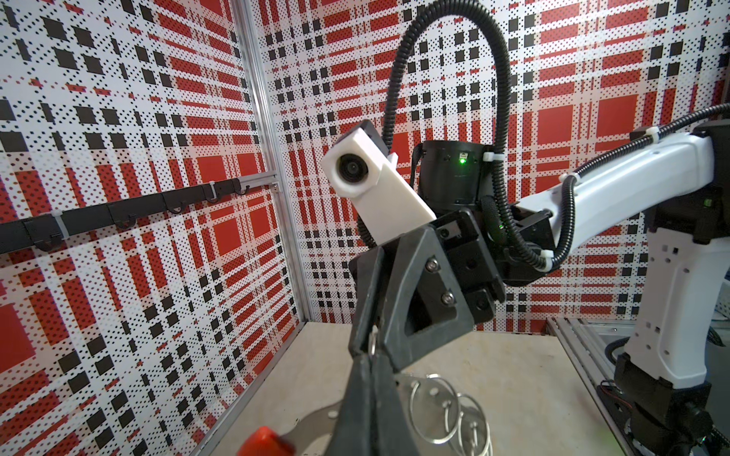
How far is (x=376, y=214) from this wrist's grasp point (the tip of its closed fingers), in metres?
0.118

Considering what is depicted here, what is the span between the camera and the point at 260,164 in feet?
2.395

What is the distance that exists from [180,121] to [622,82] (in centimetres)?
90.1

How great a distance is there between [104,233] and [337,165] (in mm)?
454

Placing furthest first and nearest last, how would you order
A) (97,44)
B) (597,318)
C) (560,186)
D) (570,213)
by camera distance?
(597,318) → (97,44) → (560,186) → (570,213)

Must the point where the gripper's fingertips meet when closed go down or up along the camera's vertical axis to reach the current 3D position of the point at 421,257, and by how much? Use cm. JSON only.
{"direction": "up", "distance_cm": 3.4}

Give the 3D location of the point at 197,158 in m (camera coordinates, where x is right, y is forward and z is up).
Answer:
(-0.368, 0.545, 0.134)

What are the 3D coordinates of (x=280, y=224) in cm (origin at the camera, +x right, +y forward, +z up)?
(-28.4, 80.7, 0.3)

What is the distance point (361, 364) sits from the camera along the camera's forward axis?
0.085 meters

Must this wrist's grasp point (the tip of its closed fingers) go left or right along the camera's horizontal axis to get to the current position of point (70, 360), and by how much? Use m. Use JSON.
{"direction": "left", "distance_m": 0.425}

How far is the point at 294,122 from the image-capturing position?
2.401 ft

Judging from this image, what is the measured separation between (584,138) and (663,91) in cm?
14.6

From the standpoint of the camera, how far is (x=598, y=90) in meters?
0.541

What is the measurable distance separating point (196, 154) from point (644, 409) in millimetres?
868

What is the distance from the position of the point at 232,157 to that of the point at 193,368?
1.481ft

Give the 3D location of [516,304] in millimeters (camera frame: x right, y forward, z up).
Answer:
(406, 714, -207)

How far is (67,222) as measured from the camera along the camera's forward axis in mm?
326

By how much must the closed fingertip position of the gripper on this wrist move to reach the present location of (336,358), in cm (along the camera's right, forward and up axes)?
(-8.9, 57.8, -27.5)

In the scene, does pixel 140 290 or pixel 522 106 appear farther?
pixel 522 106

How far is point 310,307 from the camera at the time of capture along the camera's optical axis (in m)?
0.902

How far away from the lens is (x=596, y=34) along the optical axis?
516 mm

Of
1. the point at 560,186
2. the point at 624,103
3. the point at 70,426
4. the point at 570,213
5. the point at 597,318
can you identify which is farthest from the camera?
the point at 597,318

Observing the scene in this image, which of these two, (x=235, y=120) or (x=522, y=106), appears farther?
(x=235, y=120)

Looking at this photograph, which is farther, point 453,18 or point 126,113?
point 453,18

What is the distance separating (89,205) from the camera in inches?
13.71

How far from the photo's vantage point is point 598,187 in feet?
0.850

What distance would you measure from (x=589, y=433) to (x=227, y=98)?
0.968m
